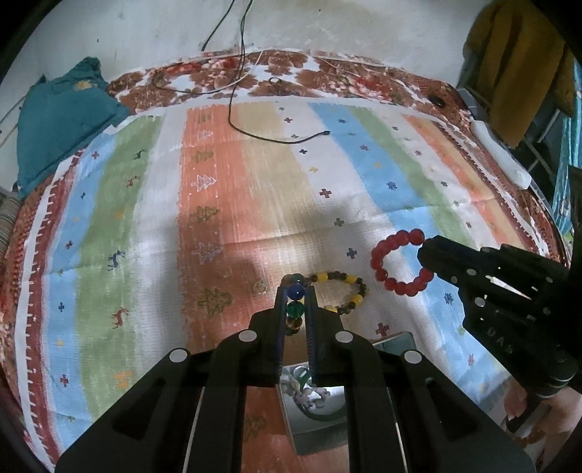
Need to know the nearer one: the open box @ (317,429) or the surface at (340,342). Answer in a sentence.
Answer:
Pretty sure it's the surface at (340,342).
If I'm looking through this camera, how far away is the surface at (160,120)? Tell me briefly.
Answer:
Roughly 0.407m from the viewpoint.
What depth does the camera see the surface at (485,203) at? Answer in a sentence.
Answer:
I'd say 0.452m.
The surface at (376,364) or the surface at (425,333): which one is nearer the camera? Answer in a sentence.
Answer:
I'd say the surface at (376,364).
